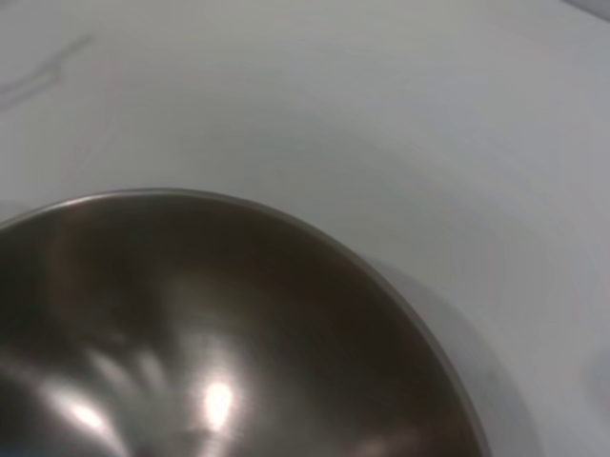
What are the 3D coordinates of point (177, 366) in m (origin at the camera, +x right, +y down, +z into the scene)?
(-0.060, 0.061, 0.260)

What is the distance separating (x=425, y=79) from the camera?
32.5 centimetres

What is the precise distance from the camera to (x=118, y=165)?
31.3cm

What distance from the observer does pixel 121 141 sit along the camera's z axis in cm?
31.9

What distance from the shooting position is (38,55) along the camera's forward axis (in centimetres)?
34.1

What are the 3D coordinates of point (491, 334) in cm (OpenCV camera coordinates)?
(8.1, 4.7, 26.1)

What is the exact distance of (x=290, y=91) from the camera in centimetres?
32.7

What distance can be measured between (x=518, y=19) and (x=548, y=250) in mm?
146

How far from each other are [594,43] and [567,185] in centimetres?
9.5

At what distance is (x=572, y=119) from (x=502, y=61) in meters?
0.051

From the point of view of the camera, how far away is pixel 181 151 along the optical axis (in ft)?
1.033

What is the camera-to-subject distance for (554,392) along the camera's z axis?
9.71 inches

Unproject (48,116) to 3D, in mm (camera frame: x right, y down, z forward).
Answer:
(-147, -64, 326)

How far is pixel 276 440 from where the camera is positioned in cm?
24.4

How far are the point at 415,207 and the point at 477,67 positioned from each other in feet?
0.305

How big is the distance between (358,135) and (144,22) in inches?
5.84

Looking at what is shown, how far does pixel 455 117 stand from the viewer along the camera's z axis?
1.029ft

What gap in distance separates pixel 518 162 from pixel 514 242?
46 millimetres
